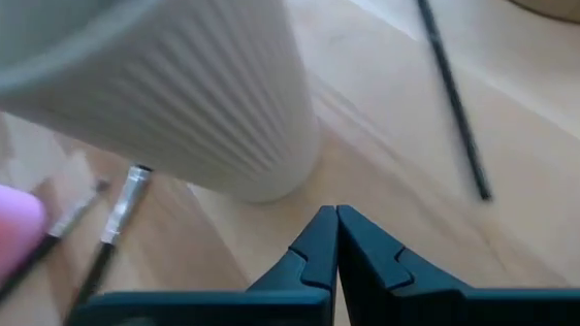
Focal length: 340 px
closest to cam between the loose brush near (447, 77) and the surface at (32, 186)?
The loose brush near (447, 77)
